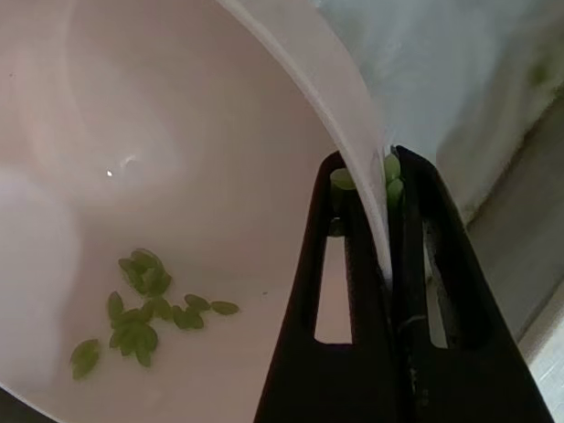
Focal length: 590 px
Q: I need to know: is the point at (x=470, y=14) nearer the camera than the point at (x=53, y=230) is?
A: No
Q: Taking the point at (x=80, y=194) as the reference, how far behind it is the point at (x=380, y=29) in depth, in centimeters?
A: 24.1
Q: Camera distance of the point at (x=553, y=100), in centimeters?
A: 42.0
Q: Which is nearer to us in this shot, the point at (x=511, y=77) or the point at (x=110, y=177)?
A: point at (x=110, y=177)
